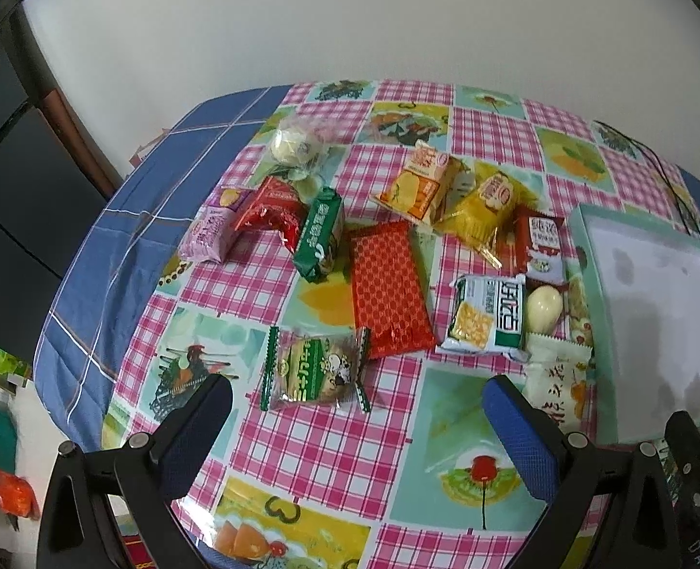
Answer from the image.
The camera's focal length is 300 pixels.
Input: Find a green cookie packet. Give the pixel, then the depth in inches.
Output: (315,371), 7.8 inches
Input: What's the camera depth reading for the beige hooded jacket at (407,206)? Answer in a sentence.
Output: I don't see a beige hooded jacket.
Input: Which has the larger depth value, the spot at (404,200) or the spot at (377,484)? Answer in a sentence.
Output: Of the spot at (404,200) and the spot at (377,484), the more remote from the camera is the spot at (404,200).
